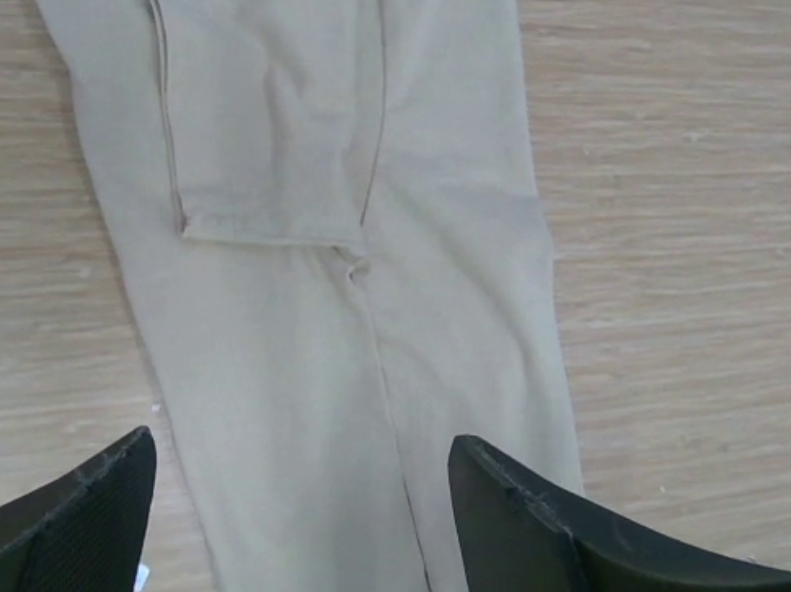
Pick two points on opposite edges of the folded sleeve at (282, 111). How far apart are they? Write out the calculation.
Real size ≈ 10.0 cm
Opposite edges: (165, 111), (380, 111)
Size in pixels = 380 - 165 = 215 px
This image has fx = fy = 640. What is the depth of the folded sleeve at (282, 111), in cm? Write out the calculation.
Distance = focal length · real size / size in pixels = 640 · 10.0 / 215 = 29.8 cm
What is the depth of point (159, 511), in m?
0.32
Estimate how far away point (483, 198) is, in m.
0.32
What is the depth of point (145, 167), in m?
0.28
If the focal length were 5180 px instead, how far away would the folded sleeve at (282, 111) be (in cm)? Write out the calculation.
Distance = focal length · real size / size in pixels = 5180 · 10.0 / 215 = 240.9 cm
